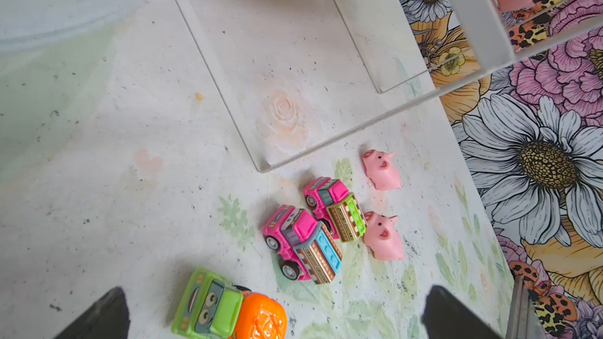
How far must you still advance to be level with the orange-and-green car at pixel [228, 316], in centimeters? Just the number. 2.9
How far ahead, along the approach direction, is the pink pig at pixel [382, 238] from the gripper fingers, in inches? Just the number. 5.8
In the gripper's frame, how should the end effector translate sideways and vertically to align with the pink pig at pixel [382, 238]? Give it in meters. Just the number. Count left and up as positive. [-0.100, -0.119]
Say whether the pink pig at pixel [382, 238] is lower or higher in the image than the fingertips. higher
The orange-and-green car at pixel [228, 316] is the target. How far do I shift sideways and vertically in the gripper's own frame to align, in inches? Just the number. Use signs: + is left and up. [+0.9, -1.9]
